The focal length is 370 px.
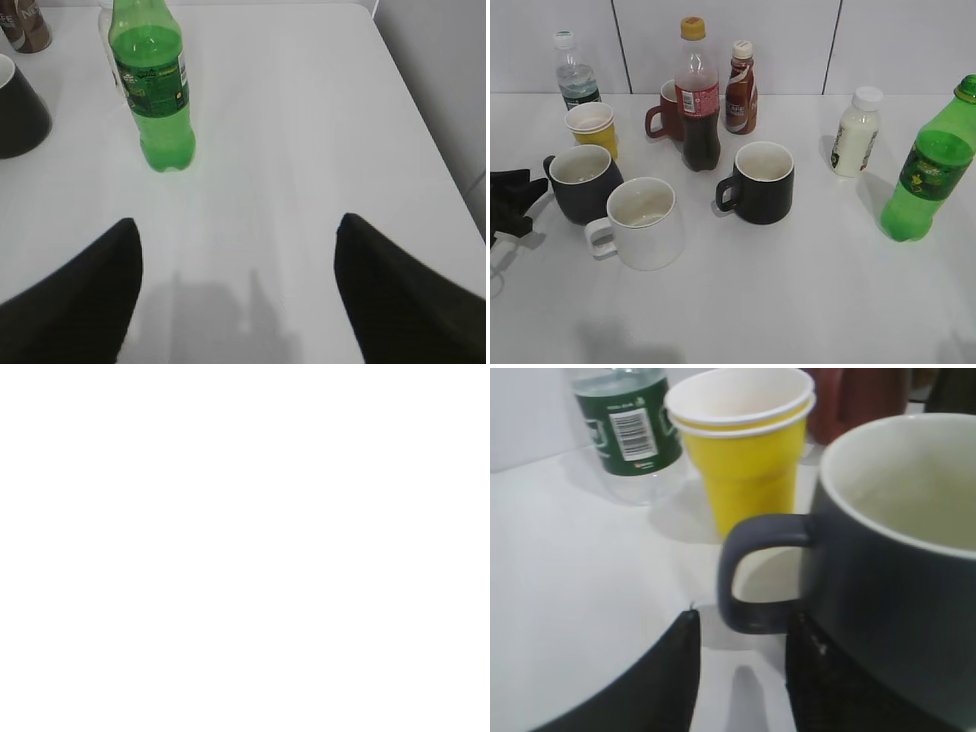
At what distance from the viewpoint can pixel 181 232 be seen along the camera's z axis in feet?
1.22

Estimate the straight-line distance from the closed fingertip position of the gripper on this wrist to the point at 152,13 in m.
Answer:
0.22

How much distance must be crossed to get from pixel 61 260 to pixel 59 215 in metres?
0.05

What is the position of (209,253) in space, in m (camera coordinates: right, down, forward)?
(-0.034, 0.082, 0.358)

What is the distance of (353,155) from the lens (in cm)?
42.9

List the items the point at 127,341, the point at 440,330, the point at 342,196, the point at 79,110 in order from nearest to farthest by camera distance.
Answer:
the point at 440,330 → the point at 127,341 → the point at 342,196 → the point at 79,110

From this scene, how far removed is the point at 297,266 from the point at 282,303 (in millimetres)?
37

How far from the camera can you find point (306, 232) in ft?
1.21

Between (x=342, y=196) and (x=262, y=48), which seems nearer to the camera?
(x=342, y=196)

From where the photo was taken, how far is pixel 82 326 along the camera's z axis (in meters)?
0.08

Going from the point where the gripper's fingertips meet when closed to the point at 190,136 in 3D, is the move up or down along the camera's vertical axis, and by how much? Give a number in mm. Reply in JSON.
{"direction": "up", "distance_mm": 59}

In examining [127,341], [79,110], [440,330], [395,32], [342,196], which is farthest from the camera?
[395,32]

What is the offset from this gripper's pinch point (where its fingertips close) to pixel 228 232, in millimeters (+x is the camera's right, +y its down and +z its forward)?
(-15, 39, 250)

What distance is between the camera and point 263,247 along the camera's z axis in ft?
1.18

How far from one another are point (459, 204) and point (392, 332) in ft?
1.17

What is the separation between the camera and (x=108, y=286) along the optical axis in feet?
0.31

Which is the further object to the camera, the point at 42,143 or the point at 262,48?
the point at 262,48

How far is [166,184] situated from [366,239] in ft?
1.09

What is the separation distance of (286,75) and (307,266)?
284mm

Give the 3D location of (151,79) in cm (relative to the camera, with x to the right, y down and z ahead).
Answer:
(-7.2, -6.9, 29.2)

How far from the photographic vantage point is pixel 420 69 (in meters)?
0.54

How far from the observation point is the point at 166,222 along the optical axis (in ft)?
1.25

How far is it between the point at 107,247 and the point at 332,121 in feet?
1.32

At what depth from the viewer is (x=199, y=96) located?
1.639 feet

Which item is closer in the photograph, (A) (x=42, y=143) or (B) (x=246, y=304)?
(B) (x=246, y=304)

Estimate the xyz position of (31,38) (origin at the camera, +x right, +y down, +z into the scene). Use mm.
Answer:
(-293, -179, 518)

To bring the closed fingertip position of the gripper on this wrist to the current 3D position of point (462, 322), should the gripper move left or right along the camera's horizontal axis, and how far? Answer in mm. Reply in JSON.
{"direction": "right", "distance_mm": 39}
